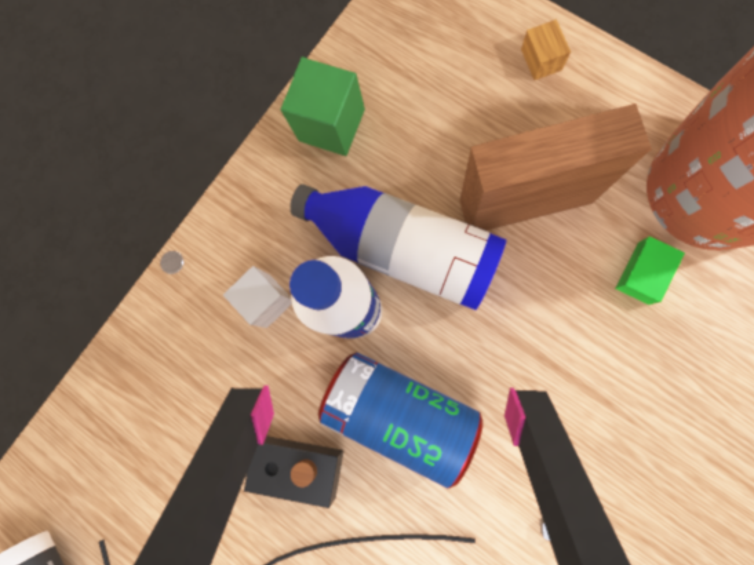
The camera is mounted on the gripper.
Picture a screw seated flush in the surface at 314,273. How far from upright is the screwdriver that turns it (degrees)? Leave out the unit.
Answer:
0
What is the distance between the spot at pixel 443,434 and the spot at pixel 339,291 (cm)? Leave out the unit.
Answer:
13.2
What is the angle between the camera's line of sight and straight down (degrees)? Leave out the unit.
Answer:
13
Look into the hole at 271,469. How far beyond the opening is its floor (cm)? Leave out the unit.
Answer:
0.7
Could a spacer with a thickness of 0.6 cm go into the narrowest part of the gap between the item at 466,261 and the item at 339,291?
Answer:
Yes.
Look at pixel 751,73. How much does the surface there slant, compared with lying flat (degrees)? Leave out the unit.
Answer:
89
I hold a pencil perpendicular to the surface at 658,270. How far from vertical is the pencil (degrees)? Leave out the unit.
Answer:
0
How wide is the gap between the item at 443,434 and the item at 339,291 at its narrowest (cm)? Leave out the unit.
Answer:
1.4
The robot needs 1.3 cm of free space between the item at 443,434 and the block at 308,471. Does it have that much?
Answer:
Yes.
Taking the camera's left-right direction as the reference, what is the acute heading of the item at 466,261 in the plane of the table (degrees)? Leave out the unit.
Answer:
23
